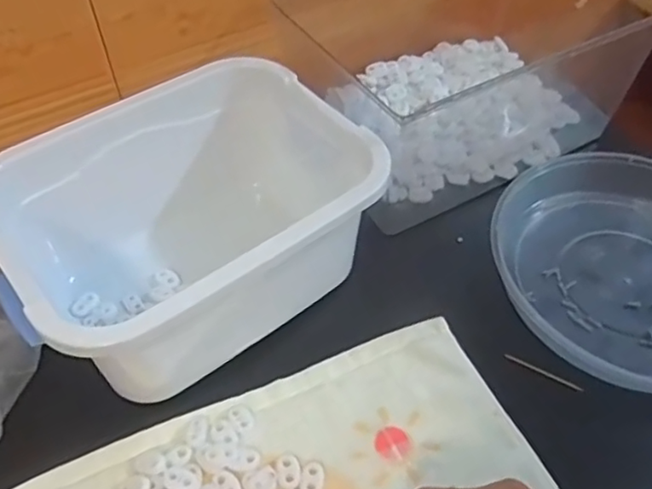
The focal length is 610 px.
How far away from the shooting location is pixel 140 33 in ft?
1.674

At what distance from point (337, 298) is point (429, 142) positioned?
179 millimetres

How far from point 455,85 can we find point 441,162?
0.325 feet

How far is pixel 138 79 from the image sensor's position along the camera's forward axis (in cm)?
53.5

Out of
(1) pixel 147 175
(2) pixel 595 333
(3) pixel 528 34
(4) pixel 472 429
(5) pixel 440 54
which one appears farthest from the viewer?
(3) pixel 528 34

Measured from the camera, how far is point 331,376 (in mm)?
446

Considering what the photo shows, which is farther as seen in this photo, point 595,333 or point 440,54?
point 440,54

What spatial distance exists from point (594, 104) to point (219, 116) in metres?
0.394

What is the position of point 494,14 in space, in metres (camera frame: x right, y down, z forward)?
(0.195, -0.265, 0.706)

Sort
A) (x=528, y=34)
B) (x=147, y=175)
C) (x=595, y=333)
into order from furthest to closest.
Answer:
(x=528, y=34), (x=147, y=175), (x=595, y=333)

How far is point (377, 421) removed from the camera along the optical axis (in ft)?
1.382

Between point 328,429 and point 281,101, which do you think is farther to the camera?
point 281,101

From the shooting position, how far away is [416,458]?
1.320ft

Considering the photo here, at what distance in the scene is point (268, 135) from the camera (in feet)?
1.706

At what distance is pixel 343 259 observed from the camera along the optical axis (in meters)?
0.487

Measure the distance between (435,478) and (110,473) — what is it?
0.693ft

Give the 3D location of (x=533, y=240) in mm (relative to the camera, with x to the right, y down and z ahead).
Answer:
(178, -3, 520)

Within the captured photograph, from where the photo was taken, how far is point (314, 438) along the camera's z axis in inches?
16.33

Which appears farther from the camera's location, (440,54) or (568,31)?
(568,31)

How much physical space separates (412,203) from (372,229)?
45mm

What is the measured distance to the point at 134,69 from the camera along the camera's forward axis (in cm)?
52.7

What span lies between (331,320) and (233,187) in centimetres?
14.9

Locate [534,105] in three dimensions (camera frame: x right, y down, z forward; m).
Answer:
(0.221, -0.147, 0.643)
